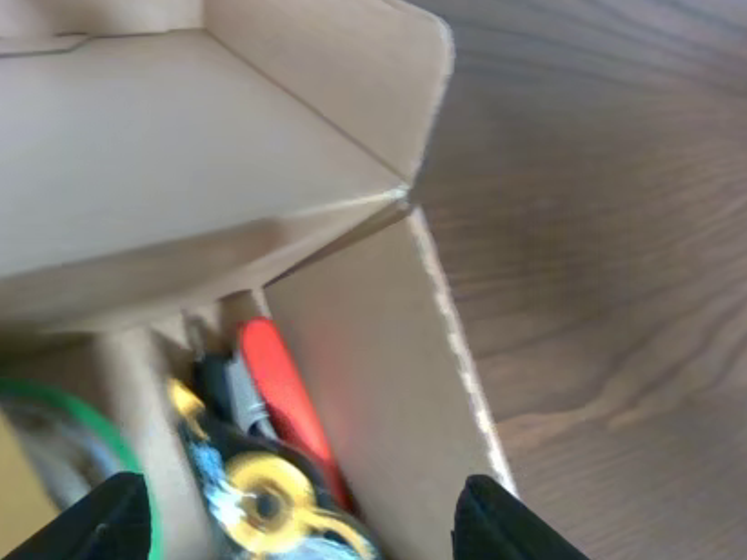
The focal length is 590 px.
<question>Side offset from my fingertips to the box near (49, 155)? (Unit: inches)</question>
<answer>2.3 left</answer>
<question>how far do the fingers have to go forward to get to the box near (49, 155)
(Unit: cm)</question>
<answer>6.9</answer>
